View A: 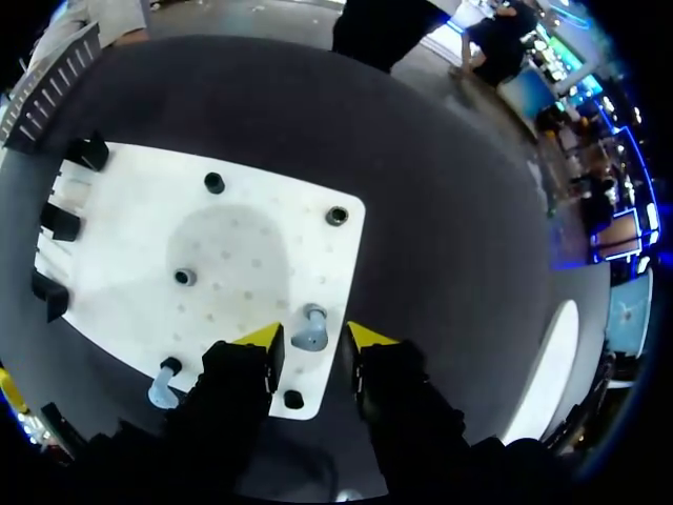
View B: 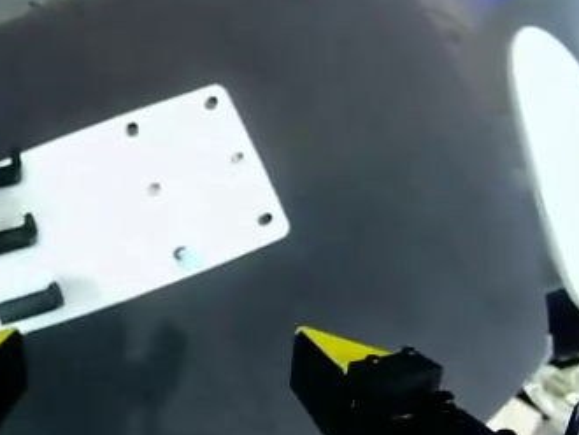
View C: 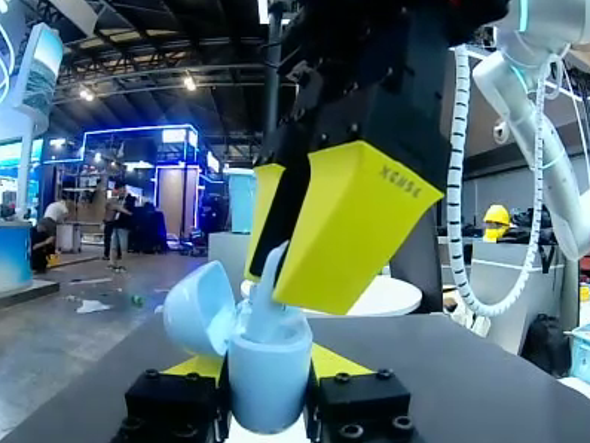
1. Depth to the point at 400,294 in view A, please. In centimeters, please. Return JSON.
{"result_cm": 14.8}
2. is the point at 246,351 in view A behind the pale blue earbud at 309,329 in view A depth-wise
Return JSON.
{"result": false}
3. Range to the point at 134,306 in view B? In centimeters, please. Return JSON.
{"result_cm": 28.3}
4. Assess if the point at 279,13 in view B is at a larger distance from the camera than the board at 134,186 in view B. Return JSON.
{"result": true}
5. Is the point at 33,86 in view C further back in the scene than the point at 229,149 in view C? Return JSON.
{"result": false}
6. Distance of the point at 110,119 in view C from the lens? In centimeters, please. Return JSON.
{"result_cm": 592.2}
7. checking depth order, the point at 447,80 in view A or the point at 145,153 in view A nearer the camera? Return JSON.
{"result": "point at 145,153 in view A"}
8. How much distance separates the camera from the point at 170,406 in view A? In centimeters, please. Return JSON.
{"result_cm": 7.5}
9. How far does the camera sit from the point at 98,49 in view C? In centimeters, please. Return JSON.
{"result_cm": 510.5}
